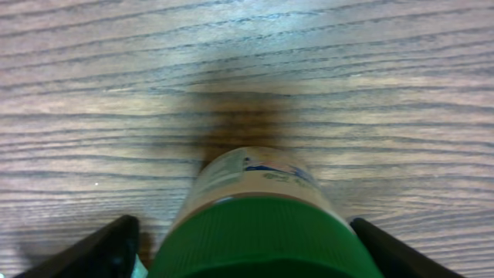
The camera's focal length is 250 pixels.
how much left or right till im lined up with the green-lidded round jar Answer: right 0.004 m
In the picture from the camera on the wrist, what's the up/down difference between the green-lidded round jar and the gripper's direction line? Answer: up 0.025 m
